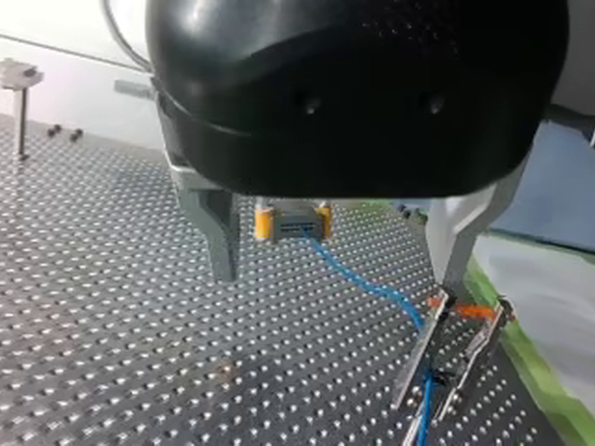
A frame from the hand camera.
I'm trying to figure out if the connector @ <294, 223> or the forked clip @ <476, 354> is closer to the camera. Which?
I'd say the forked clip.
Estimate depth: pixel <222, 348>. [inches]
Roughly 17.2 in.
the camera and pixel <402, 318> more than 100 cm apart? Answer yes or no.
no
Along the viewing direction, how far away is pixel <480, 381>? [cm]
The camera is 49.2 cm from pixel <480, 381>.
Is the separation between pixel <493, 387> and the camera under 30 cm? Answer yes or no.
no
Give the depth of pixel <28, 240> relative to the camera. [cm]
It's 51.2 cm away.
